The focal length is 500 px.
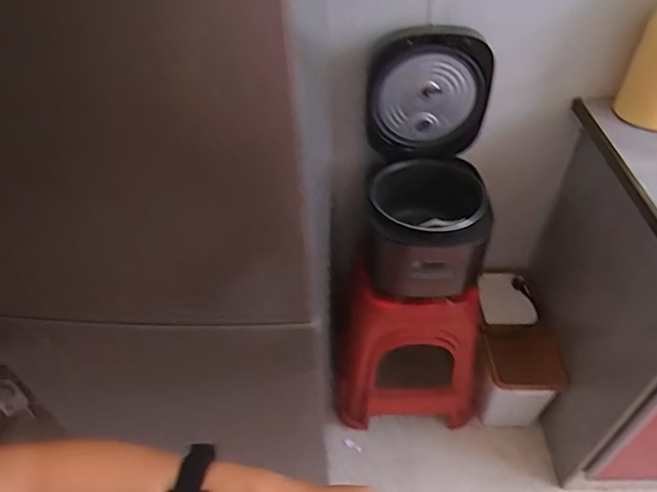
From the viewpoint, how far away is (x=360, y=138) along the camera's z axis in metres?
1.13

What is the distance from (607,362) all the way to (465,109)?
1.944 feet

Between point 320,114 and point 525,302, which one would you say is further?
point 525,302

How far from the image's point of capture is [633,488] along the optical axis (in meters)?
1.27

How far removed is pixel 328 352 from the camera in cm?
119.5

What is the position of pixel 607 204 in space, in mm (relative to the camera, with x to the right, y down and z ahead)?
(562, -84, 997)

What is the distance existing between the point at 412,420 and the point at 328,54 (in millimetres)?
966

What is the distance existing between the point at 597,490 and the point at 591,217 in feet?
2.37

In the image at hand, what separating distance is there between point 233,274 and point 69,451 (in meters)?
0.56

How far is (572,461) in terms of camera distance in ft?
3.91

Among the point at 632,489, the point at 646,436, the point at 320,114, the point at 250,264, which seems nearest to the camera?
the point at 320,114

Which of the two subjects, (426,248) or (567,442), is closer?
(426,248)

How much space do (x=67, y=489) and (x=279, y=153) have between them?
43.4cm

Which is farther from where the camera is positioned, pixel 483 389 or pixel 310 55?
pixel 483 389

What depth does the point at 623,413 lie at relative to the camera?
0.97 metres

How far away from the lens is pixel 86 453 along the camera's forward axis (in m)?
0.37

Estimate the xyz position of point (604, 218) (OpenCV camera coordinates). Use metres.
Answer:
(0.563, -0.056, 1.012)

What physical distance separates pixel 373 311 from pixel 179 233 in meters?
0.47

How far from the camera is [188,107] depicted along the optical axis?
0.52 metres

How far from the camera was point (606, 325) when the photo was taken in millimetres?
1017

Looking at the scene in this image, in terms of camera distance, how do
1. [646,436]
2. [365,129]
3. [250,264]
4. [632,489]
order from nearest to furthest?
[250,264]
[365,129]
[632,489]
[646,436]

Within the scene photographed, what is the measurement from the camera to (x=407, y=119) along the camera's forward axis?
3.396 feet

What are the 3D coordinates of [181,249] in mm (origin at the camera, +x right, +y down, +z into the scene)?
(-252, 6, 847)
